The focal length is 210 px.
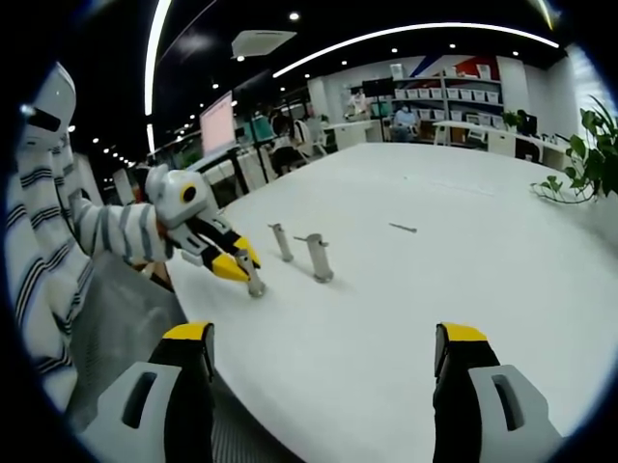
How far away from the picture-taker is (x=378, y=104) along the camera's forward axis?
10.237ft

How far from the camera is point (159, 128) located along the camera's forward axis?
367.7 cm

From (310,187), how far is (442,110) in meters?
4.86

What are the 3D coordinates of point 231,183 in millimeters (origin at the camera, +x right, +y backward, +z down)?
(-973, -2075, -578)

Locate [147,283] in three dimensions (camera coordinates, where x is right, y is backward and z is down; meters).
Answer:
(-0.306, -0.262, 0.084)

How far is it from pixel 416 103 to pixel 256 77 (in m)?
4.05

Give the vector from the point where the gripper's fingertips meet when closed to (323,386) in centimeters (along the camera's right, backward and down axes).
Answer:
(-0.1, -2.4, 7.5)

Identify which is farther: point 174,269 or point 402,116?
point 402,116

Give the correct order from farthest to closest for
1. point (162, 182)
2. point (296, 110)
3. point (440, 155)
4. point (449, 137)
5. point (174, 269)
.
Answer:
point (296, 110) → point (449, 137) → point (440, 155) → point (174, 269) → point (162, 182)

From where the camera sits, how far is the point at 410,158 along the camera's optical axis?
691 mm

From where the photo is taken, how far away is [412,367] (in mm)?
145

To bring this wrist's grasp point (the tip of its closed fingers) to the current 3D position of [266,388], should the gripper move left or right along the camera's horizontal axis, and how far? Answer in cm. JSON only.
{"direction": "left", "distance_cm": 5.5}

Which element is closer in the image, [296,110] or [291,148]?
[291,148]

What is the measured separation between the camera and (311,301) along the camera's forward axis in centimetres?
24.3

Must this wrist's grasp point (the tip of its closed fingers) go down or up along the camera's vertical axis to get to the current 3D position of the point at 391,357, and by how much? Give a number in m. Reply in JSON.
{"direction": "down", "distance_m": 0.053}

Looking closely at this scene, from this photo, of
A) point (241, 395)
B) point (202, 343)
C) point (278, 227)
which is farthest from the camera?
point (278, 227)

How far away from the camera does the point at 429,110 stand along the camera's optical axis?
364.4 centimetres

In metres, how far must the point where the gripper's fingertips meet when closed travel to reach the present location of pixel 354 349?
0.08

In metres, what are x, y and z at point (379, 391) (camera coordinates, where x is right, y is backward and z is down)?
(0.053, -0.134, 0.135)

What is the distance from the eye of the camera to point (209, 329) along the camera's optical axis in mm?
85

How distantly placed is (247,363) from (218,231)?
17.4cm

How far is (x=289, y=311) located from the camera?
9.29 inches

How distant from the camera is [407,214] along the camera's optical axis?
1.198ft

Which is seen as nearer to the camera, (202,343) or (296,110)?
(202,343)

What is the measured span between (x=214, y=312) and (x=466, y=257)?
0.37m

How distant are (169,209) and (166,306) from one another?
180 mm

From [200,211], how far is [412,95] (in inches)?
210.80
